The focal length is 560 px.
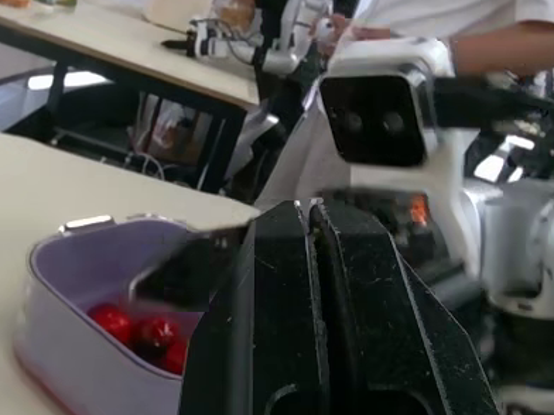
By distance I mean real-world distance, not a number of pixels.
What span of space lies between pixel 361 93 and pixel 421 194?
4.5cm

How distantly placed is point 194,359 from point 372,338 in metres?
0.02

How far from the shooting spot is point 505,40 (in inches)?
34.04

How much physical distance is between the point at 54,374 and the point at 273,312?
290mm

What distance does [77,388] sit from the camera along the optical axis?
30.6 cm

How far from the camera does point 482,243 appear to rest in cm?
23.7

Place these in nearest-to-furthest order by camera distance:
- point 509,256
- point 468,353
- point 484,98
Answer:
point 468,353
point 484,98
point 509,256

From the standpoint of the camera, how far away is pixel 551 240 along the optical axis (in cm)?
25.3

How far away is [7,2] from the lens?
127.1 cm

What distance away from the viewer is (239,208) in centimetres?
74.4

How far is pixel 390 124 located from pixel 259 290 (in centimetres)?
14.9

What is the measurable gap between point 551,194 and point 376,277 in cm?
22.5

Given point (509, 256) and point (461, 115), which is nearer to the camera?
point (461, 115)

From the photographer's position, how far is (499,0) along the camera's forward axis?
2.974ft

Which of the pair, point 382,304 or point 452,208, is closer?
point 382,304

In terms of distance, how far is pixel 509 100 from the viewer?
0.18 metres

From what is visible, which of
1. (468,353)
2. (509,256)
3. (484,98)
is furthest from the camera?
(509,256)

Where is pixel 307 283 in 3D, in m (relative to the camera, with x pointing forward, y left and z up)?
(0.069, -0.004, -0.009)

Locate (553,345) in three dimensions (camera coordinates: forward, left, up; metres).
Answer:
(0.271, -0.131, -0.065)

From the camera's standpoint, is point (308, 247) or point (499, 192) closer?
point (308, 247)

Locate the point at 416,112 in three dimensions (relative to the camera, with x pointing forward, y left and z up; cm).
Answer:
(19.5, -4.9, 3.4)

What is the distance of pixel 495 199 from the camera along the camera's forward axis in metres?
0.24

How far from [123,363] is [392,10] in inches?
33.37
